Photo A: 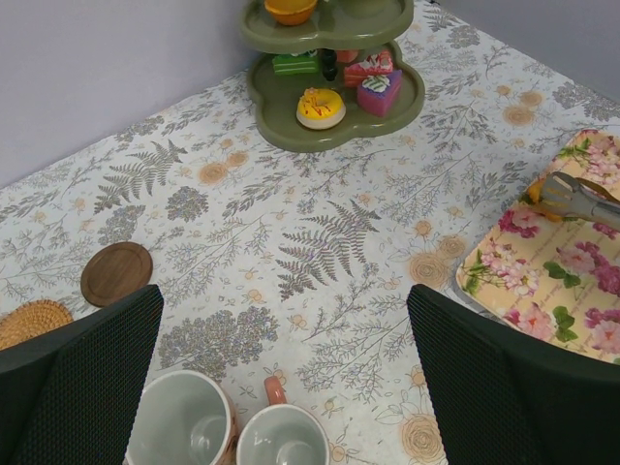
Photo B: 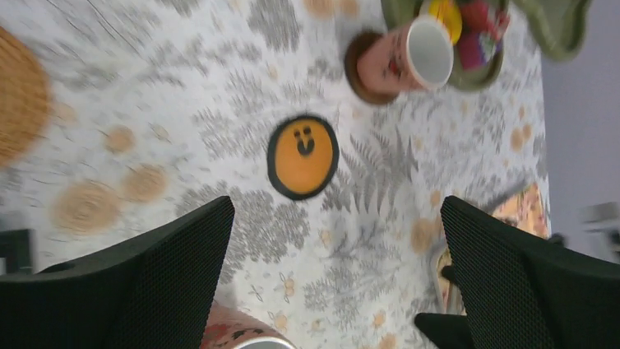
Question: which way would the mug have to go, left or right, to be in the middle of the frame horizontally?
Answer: left

